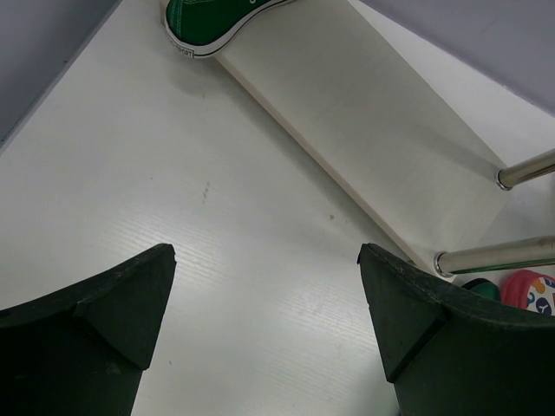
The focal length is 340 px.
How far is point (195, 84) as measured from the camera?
433 millimetres

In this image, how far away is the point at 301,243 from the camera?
418 mm

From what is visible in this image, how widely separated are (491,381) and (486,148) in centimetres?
46.8

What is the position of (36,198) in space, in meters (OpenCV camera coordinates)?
(-0.257, -0.016, 0.355)

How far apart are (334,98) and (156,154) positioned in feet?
0.73

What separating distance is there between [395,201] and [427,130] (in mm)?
113

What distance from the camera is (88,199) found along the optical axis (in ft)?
1.21

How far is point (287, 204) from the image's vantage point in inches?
16.76

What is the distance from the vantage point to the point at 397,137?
41.6 cm

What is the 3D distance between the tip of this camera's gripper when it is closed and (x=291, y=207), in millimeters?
279

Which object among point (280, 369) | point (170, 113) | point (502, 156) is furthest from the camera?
point (502, 156)

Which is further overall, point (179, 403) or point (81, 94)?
point (81, 94)

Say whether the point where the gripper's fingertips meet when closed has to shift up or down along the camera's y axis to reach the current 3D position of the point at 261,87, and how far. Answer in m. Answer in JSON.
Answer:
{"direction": "up", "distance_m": 0.159}

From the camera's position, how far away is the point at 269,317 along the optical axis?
38.7cm

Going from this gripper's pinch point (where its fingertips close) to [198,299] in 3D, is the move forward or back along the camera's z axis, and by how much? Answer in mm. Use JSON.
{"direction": "forward", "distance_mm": 222}

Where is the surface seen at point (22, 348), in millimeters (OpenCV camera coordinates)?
(-48, 25, 62)

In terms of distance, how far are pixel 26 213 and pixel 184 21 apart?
254mm

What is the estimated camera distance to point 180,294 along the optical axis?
14.50 inches

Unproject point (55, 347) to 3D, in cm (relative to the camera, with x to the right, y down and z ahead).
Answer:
(-4.8, 2.9, 7.2)

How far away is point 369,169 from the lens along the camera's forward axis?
1.296 ft

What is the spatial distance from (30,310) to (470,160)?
47.9 cm

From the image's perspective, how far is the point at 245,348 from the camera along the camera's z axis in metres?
0.37

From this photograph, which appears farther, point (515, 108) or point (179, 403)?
point (515, 108)

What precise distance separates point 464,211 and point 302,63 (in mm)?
267

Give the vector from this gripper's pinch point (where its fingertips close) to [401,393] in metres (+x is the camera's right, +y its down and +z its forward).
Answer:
(0.043, 0.039, -0.047)

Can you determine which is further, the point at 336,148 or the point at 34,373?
the point at 336,148

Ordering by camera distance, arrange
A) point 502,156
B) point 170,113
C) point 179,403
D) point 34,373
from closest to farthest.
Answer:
point 34,373 → point 179,403 → point 170,113 → point 502,156
